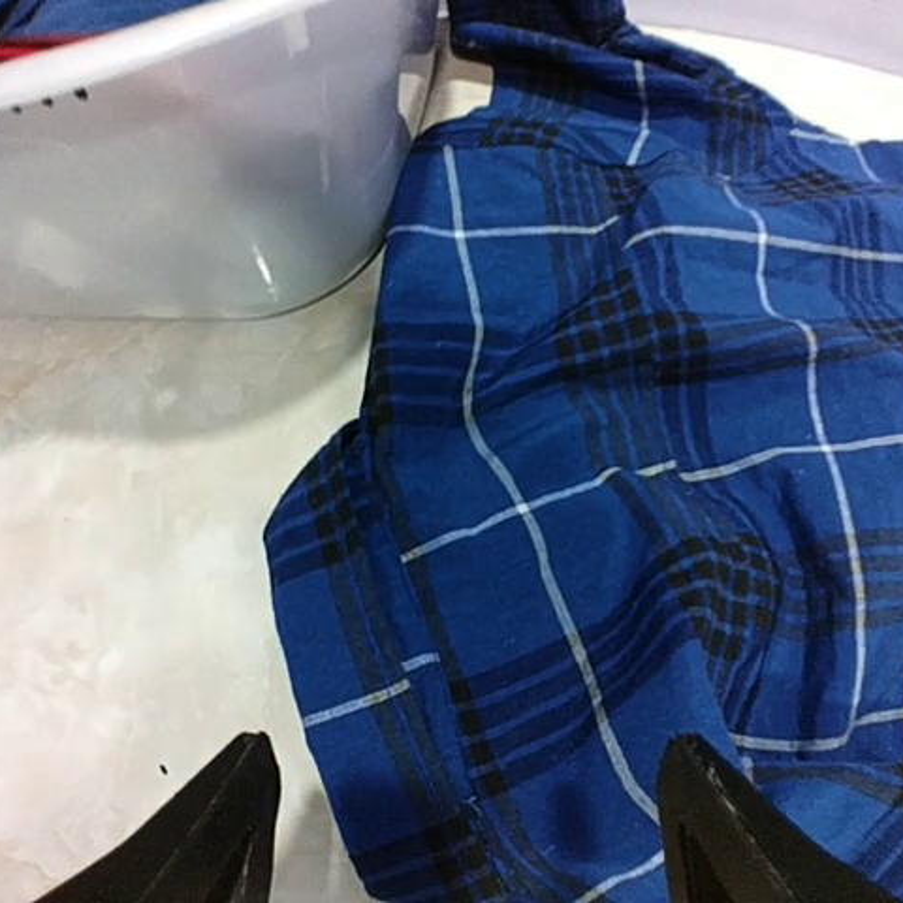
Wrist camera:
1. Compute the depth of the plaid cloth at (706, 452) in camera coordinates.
21.4 cm.
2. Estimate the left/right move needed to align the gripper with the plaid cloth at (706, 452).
Right: 8.4 cm.
